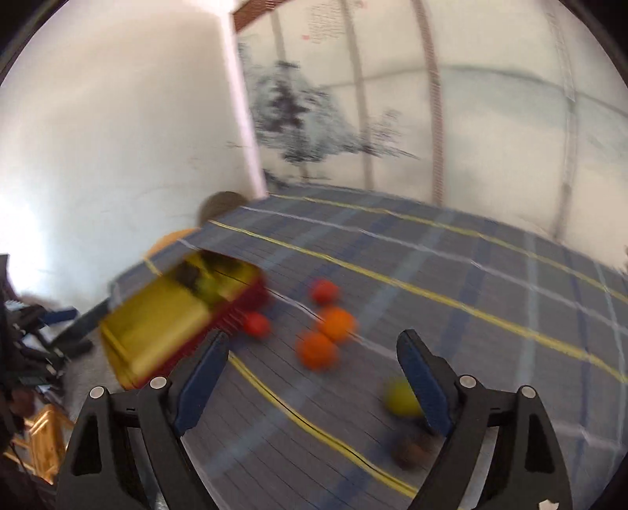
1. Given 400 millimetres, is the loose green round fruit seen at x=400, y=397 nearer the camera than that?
yes
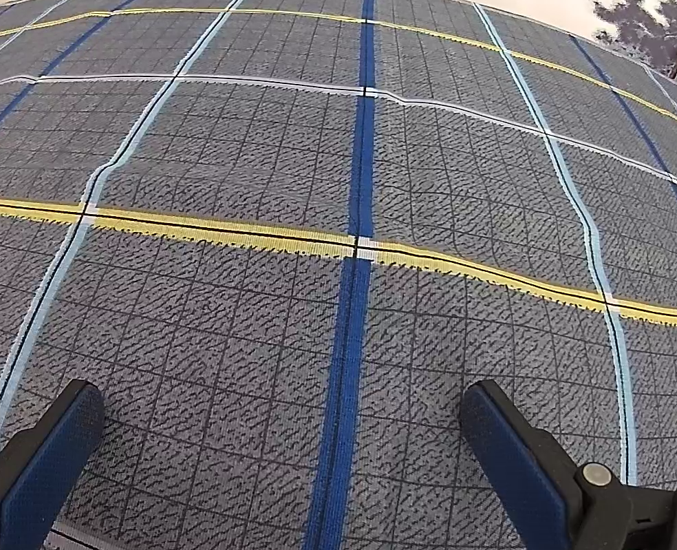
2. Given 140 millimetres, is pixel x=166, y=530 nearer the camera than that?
yes
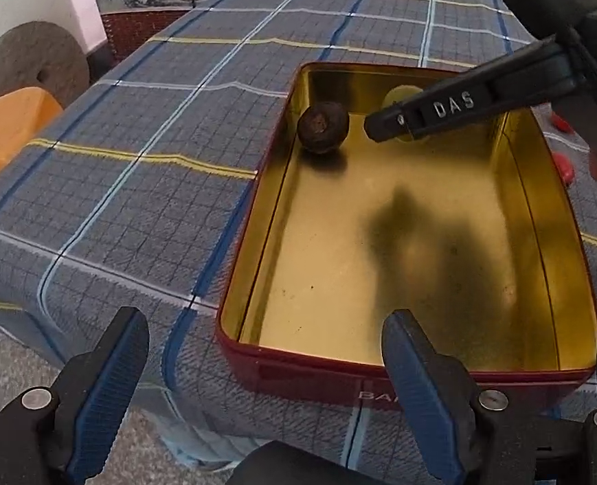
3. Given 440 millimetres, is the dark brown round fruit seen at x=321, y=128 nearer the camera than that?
yes
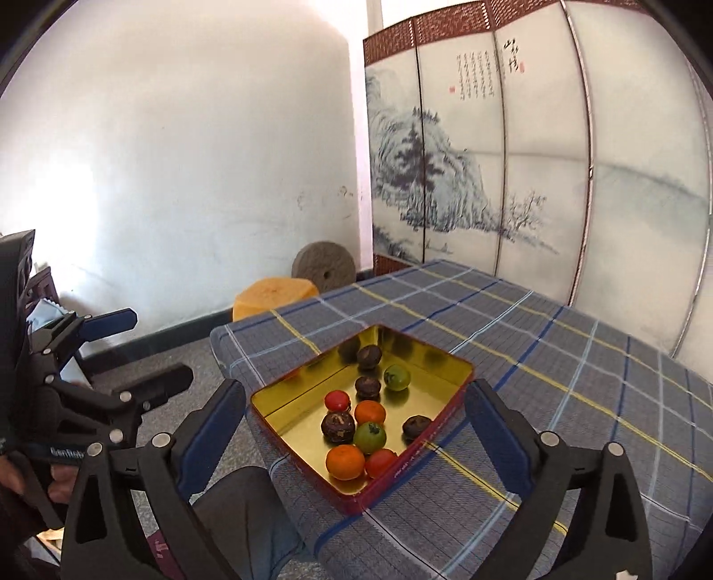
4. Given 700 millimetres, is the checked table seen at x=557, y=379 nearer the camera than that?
yes
